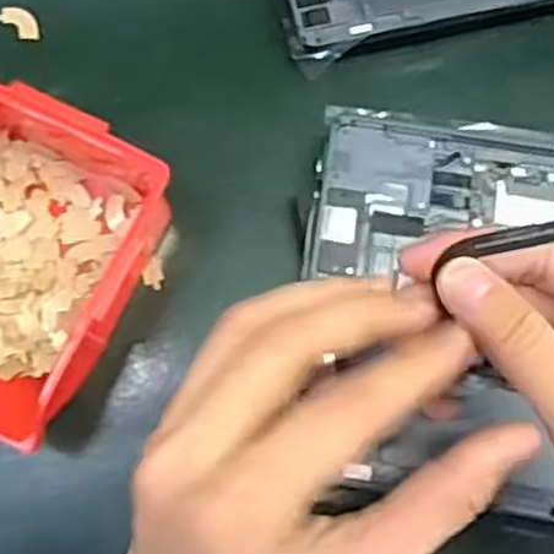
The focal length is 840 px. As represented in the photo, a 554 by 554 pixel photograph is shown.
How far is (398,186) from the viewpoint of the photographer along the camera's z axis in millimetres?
401

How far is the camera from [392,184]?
40.1 centimetres

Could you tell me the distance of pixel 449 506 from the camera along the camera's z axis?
0.848 feet

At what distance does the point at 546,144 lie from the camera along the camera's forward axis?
0.408 metres

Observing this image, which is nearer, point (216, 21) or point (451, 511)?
point (451, 511)

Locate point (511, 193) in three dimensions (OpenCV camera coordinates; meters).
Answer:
(0.111, -0.041, 0.402)

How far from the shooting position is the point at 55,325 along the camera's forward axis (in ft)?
1.328

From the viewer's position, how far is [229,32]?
0.446 metres

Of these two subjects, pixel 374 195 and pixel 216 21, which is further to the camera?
pixel 216 21

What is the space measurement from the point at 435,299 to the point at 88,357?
187 millimetres

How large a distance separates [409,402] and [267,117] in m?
0.232

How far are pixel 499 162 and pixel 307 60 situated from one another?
107 millimetres

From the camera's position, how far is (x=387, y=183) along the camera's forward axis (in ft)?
1.317

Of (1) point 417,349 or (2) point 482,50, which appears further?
(2) point 482,50

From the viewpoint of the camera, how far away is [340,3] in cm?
42.2

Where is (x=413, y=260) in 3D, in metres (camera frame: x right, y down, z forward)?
(0.044, -0.006, 0.278)

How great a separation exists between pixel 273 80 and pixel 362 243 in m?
0.107

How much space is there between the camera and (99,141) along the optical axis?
0.367 m

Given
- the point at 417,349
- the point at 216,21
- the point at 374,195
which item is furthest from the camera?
the point at 216,21

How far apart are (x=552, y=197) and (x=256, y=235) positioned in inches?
5.65

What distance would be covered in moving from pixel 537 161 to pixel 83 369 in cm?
23.5

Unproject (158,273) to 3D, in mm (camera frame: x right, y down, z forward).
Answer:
(-59, -2, 420)

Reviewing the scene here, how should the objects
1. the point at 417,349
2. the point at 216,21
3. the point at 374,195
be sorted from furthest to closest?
the point at 216,21 → the point at 374,195 → the point at 417,349
